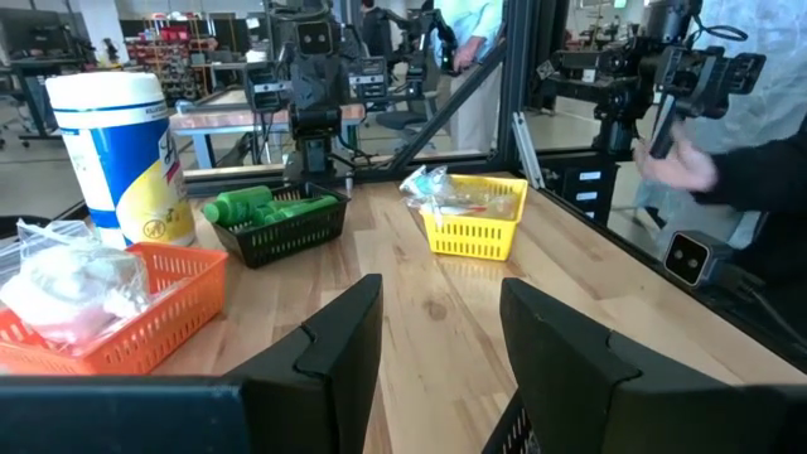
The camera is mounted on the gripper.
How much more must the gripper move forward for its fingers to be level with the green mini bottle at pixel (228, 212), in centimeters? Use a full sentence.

Measured along the approach axis, the fingertips are short of the green mini bottle at pixel (228, 212) by 35.0 cm.

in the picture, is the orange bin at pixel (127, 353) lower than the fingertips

Yes.

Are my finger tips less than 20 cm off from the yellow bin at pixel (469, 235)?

No.

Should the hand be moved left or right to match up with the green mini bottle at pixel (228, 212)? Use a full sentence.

Relative to the end effector, the green mini bottle at pixel (228, 212) falls on the left.

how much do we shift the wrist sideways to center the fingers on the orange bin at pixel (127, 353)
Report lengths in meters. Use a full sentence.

Lining my fingers up with the orange bin at pixel (127, 353) takes a sideways move of 0.216 m to the left.

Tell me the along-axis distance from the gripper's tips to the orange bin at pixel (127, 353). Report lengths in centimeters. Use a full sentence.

The approach-axis offset between the TCP and the orange bin at pixel (127, 353) is 15.2 cm.

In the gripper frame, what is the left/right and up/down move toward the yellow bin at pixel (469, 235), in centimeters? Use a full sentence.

To center the yellow bin at pixel (469, 235) on the tool axis, the gripper moves 6.0 cm to the right and 10.8 cm down.

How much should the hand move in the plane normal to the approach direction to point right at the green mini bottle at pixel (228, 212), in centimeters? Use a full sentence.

To center the green mini bottle at pixel (228, 212) on the tool axis, the gripper moves 21.6 cm to the left and 8.5 cm down.

